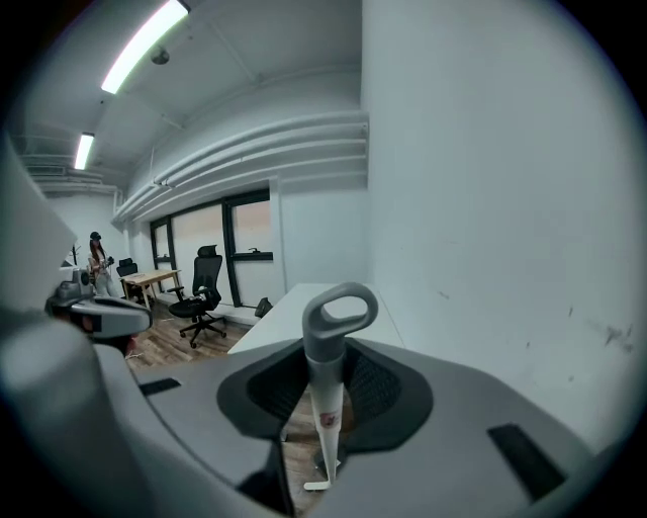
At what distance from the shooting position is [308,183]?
153.8cm

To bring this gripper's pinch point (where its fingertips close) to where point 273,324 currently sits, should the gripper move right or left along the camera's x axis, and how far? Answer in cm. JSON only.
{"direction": "left", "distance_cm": 22.9}

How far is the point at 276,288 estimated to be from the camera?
1.782m

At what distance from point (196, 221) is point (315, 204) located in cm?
222.7

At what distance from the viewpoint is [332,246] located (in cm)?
161.6

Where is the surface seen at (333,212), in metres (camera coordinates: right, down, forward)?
(0.075, -0.508, 1.553)

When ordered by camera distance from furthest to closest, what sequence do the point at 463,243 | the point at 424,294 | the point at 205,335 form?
the point at 205,335 → the point at 424,294 → the point at 463,243

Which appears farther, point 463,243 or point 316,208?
point 316,208

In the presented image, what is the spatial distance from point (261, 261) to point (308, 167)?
1.380 meters

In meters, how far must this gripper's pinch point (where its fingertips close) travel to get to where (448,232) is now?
0.302

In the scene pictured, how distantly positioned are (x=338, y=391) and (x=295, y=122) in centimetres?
147.3

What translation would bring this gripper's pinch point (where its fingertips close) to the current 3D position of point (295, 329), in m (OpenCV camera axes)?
(-0.120, 0.231, 0.496)

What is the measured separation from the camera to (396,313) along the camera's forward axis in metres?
0.570

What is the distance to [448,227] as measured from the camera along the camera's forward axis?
0.245 m

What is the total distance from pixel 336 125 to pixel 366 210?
84.6cm

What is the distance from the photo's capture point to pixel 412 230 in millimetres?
422

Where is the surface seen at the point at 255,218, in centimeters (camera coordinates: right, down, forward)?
(-98.9, -60.8, 198.2)

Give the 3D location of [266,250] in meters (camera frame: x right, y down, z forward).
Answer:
(-0.829, -0.154, 2.041)

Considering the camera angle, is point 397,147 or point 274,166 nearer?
point 397,147

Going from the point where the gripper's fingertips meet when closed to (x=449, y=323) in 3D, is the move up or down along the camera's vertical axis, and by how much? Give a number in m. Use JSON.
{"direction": "down", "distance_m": 0.065}

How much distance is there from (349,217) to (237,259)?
5.703 feet

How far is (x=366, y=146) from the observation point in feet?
4.063

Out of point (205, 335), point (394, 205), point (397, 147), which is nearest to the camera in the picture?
point (397, 147)

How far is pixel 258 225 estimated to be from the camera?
1.993 m

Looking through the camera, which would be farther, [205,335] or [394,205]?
[205,335]

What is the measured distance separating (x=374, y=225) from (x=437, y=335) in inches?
37.97

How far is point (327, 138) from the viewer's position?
117.5 centimetres
